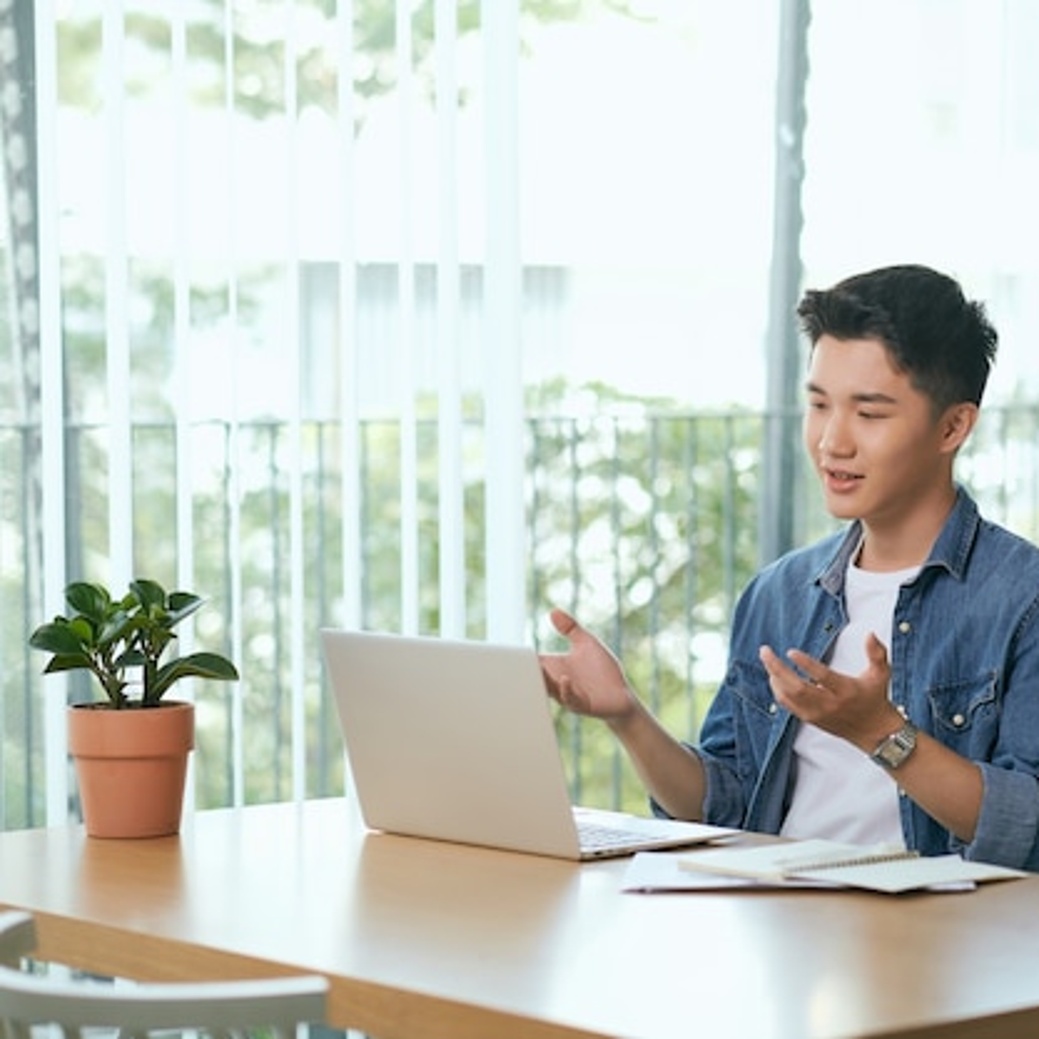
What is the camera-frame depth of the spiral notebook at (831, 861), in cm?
355.1
